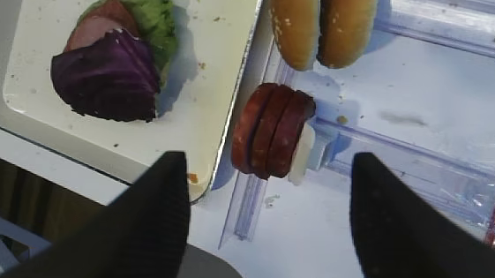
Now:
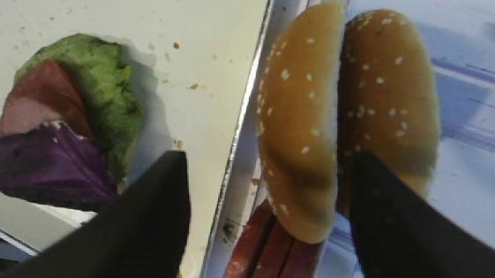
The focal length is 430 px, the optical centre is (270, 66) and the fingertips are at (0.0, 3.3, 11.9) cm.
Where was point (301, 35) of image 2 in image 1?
out of view
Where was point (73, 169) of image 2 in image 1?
[129, 62]
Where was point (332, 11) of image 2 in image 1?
out of view
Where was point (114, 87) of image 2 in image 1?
[159, 15]
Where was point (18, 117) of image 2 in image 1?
[86, 33]
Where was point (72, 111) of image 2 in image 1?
[129, 26]
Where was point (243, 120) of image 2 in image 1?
[255, 23]
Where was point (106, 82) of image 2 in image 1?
[153, 13]
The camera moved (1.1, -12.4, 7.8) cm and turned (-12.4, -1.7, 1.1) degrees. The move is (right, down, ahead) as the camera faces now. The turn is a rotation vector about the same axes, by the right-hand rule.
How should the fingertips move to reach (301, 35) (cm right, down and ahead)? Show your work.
Match in image 1: out of view, so can't triangulate
Depth ≈ 14.8 cm
Right of the camera = (x - centre x) · depth / focal length = (301 - 270) · 14.8 / 430 = 1.1 cm
Down from the camera = (y - centre y) · depth / focal length = (35 - 66) · 14.8 / 430 = -1.1 cm
From the fingertips = (right, down, depth) - fingertips = (1.1, -1.1, 14.8) - (0.0, 3.3, 11.9) = (1.1, -4.4, 2.9) cm
Between the fingers? no
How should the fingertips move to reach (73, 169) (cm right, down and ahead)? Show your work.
Match in image 1: (129, 62)
Lens distortion: small
Corrected for the turn = (129, 62) rotated by (12.4, 1.7, -1.1) degrees = (139, -30)
Shift in y = -30 - 169 = -199 px
Pixels from centre = -30 - 66 = -96 px
Depth = (focal length · move down - pixels from centre · move ahead) / shift = (430 · (-12.4) - (-96) · 7.8) / (-199) = (-5332 - (-748.8)) / (-199) = -4583.2 / (-199) = 23.0 cm
Right of the camera ≈ -10.4 cm
Down from the camera ≈ 5.4 cm
From the fingertips = (right, down, depth) - fingertips = (-10.4, 5.4, 23.0) - (0.0, 3.3, 11.9) = (-10.4, 2.1, 11.1) cm
Between the fingers? no
